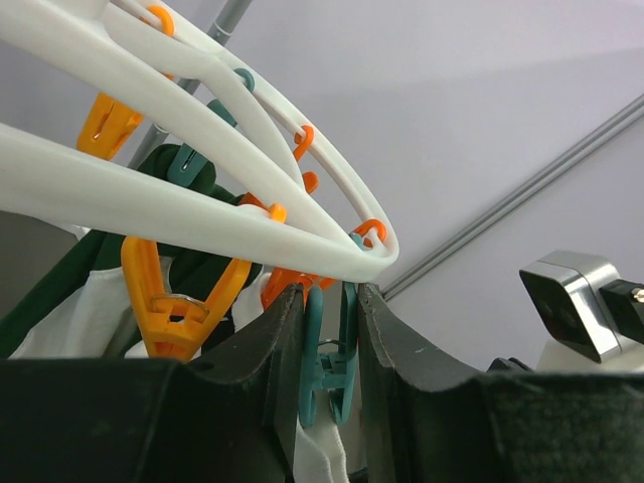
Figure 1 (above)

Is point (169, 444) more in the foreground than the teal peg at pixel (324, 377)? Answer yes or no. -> Yes.
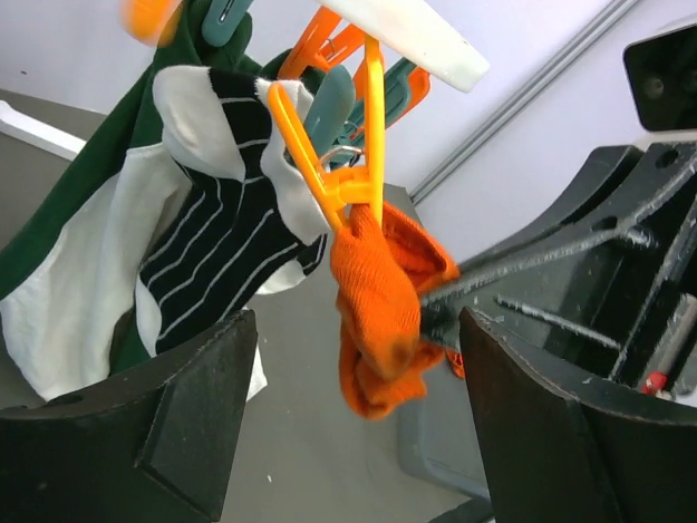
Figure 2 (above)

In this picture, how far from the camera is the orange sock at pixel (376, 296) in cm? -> Approx. 14.5 cm.
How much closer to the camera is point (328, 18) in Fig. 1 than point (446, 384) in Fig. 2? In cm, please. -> 25.8 cm.
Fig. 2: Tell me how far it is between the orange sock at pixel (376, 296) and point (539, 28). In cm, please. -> Approx. 88.6 cm.
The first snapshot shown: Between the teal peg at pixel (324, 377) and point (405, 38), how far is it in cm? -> Approx. 60.1 cm.
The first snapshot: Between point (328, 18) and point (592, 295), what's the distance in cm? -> Approx. 53.7 cm.
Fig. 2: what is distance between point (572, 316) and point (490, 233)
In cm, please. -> Approx. 90.4 cm.
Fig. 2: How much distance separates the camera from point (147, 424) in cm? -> Approx. 7.5 cm.
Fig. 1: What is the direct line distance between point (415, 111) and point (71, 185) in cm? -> Approx. 71.2 cm.
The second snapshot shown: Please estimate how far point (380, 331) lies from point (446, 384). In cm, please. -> Approx. 72.0 cm.
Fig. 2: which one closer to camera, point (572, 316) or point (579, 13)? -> Point (572, 316).
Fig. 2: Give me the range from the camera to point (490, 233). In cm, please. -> Approx. 102.7 cm.
